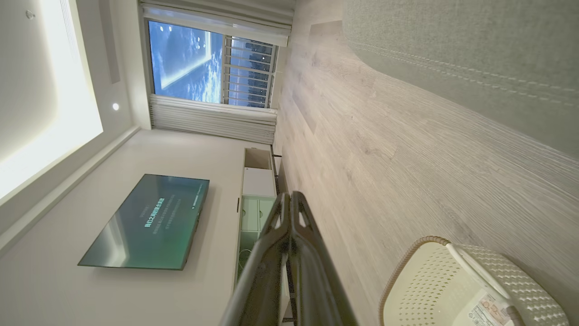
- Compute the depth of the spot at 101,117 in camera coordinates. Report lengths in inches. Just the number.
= 110.7
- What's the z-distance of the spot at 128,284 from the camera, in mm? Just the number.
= 1493
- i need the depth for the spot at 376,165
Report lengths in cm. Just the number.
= 85.2
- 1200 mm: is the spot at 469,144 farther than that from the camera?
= No.
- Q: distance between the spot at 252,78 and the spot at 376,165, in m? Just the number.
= 3.223
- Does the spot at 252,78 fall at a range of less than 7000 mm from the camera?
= Yes.
